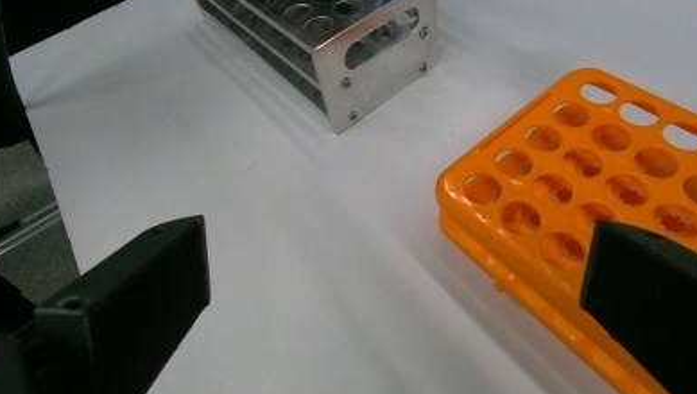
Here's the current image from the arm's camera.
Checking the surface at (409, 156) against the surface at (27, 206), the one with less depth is the surface at (409, 156).
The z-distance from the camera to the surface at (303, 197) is 26.4 centimetres.
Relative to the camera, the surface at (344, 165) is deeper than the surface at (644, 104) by 7.3 centimetres.
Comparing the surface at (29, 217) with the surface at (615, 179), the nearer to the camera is the surface at (615, 179).
